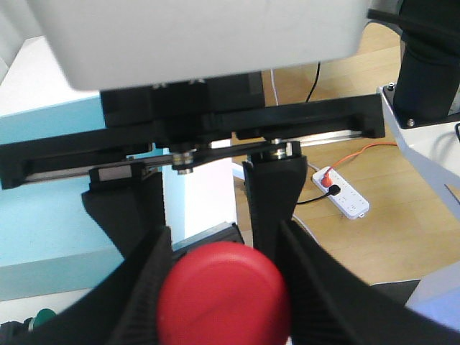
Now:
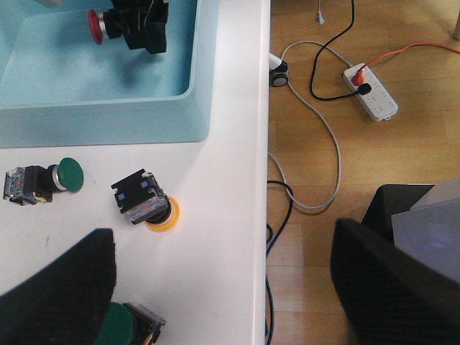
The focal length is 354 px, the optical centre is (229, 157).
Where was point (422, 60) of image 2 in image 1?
[381, 159]
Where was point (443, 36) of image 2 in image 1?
hidden
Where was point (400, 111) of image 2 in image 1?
[372, 208]
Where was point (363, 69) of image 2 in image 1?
[329, 172]
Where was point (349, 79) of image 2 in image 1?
[318, 182]
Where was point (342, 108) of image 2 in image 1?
[317, 210]
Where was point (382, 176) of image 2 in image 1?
[369, 275]
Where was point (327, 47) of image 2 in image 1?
hidden
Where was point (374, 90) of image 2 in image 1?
[344, 190]
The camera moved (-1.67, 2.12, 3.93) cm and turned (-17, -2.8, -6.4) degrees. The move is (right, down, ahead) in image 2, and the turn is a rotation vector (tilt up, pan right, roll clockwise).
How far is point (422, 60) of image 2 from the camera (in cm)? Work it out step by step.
Same point in image 1: (381, 159)
Lens distortion: small
Without the rotation = (381, 159) rotated by (17, 2.8, 6.4) degrees = (413, 69)
Disparity in x = 413 - 422 = -9 px, too small to triangulate
Depth ≈ 150.4 cm
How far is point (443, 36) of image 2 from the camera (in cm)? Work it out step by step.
Same point in image 1: hidden, so can't triangulate
Depth ≈ 153.5 cm
